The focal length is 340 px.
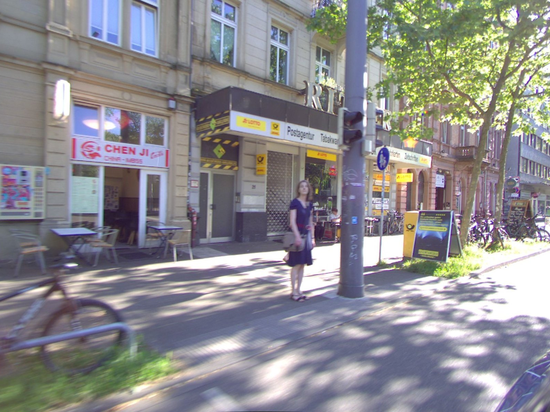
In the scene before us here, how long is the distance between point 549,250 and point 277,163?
10079 millimetres

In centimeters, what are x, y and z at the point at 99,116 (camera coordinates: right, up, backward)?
(-441, 216, -837)

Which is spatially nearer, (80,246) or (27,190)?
(27,190)

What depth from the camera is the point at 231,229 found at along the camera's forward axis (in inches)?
447

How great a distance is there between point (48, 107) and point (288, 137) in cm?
601

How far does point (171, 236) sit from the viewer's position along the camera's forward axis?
30.4ft

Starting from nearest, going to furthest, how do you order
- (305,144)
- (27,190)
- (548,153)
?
(27,190), (305,144), (548,153)

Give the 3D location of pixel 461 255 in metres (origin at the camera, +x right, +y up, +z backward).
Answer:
(4.81, -1.23, -9.03)

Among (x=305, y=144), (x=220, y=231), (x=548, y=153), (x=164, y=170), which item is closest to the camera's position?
(x=164, y=170)

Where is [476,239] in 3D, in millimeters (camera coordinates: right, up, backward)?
(6985, -1122, -12132)

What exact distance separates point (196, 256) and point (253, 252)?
1684mm

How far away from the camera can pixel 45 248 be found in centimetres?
629

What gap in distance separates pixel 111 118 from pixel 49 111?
1.49 m

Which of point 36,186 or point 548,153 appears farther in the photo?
point 548,153

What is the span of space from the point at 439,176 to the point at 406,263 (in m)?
15.3

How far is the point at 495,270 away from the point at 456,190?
16295 mm

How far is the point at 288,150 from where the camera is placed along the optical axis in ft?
41.4

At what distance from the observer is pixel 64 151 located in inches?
299

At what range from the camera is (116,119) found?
8.63 m

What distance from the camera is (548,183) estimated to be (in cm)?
3646

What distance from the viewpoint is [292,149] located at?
12722 millimetres

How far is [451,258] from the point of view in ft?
27.9

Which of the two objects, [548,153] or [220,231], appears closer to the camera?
[220,231]
